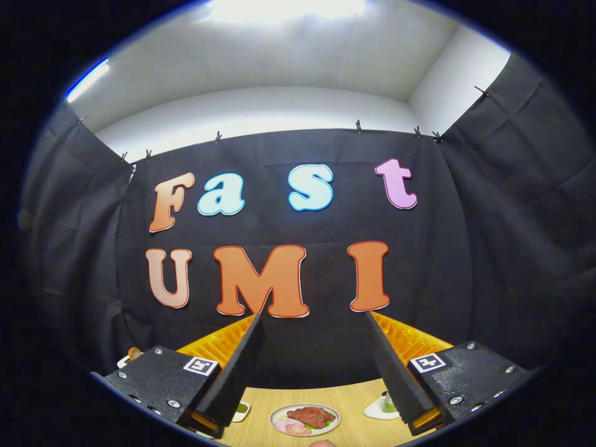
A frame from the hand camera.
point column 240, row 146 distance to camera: 95.1 centimeters
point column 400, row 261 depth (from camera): 71.8 centimeters
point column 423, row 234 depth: 74.5 centimeters
